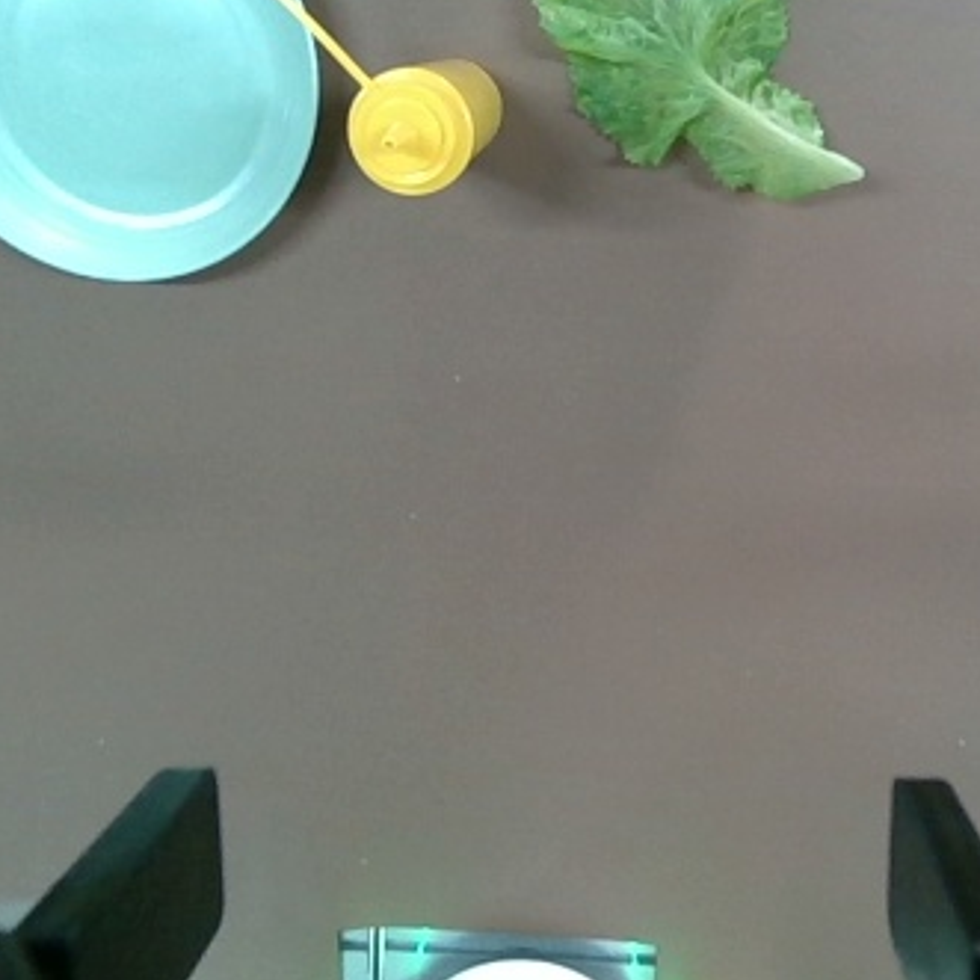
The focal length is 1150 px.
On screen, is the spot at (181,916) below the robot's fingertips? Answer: Yes.
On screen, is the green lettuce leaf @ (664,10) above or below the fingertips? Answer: In the photo, the green lettuce leaf @ (664,10) is above the fingertips.
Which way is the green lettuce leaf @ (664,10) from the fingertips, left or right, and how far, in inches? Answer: Maybe 1.0 in right.
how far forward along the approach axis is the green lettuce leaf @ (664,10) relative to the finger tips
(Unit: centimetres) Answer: Around 39.9 cm to go.
